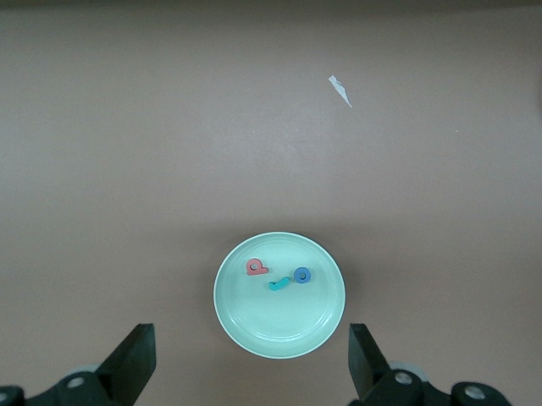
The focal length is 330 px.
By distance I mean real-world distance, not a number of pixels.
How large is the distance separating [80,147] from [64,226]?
5.12 inches

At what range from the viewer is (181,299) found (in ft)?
1.74

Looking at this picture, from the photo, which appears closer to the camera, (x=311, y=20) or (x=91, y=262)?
(x=311, y=20)

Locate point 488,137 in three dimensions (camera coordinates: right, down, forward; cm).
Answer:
(32.1, -10.4, 48.6)

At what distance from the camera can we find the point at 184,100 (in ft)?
1.64

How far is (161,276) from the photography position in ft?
1.73

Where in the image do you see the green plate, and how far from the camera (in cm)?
(280,293), 51.7 cm

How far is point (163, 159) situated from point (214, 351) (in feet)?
1.05

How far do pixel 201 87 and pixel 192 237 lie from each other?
0.759ft

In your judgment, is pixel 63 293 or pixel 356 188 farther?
pixel 63 293

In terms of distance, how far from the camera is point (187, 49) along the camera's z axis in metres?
0.49

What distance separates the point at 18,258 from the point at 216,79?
17.17 inches

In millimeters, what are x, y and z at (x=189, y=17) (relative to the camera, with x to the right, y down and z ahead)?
(-126, -284, 488)

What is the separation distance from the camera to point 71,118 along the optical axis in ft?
1.67

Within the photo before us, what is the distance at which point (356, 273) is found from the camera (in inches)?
20.21

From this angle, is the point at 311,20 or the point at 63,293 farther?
the point at 63,293

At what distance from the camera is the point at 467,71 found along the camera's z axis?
47.9 centimetres

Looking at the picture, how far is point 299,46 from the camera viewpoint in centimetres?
48.5
